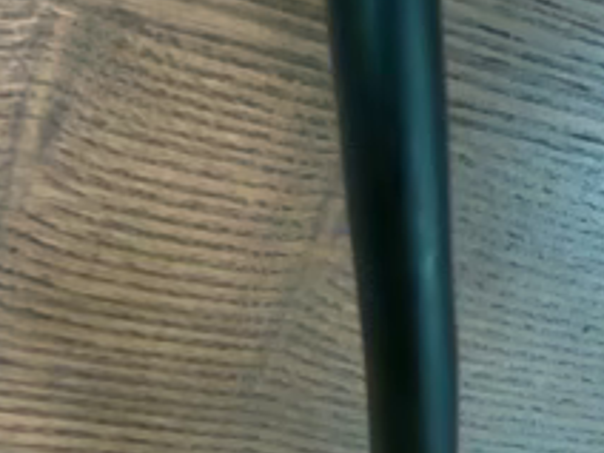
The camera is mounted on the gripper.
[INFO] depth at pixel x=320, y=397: 0.128 meters.
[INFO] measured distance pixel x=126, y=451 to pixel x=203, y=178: 0.040 meters.
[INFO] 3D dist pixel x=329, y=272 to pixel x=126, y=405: 0.031 meters.
